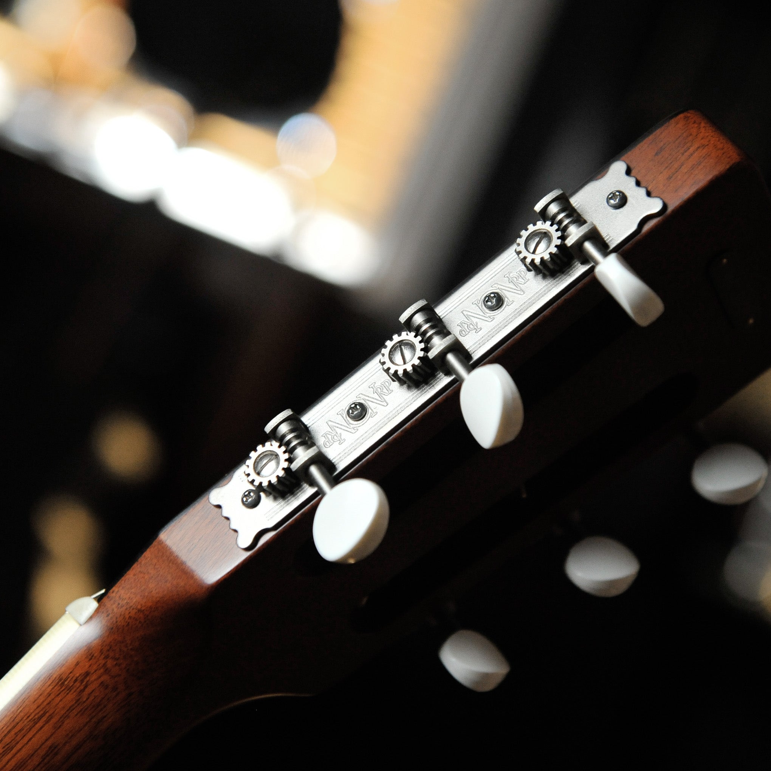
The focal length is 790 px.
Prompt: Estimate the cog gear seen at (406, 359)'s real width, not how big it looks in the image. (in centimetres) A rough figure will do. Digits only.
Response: 1

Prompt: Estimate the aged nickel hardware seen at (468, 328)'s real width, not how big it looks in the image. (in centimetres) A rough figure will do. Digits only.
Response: 2

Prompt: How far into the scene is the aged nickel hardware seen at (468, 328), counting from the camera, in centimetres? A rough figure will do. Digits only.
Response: 17

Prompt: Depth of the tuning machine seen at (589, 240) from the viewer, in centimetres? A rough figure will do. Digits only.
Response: 16

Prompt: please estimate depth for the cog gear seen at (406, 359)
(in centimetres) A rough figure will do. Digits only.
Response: 17

